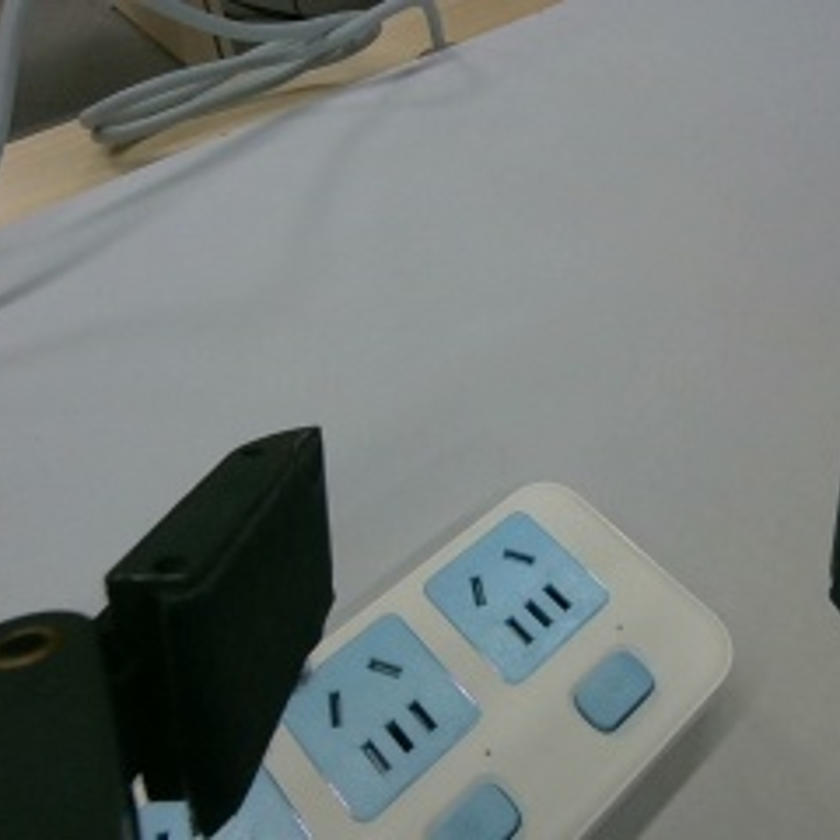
Input: how far and which way, in camera directions (left/right, up/down, forward/back), is the power strip at [505, 687] from the small blue button at [614, 691]?
Output: left by 2.5 cm, up by 0.1 cm, forward by 0.1 cm
Input: Is the small blue button more than 3 cm wide from edge to edge?
Output: no
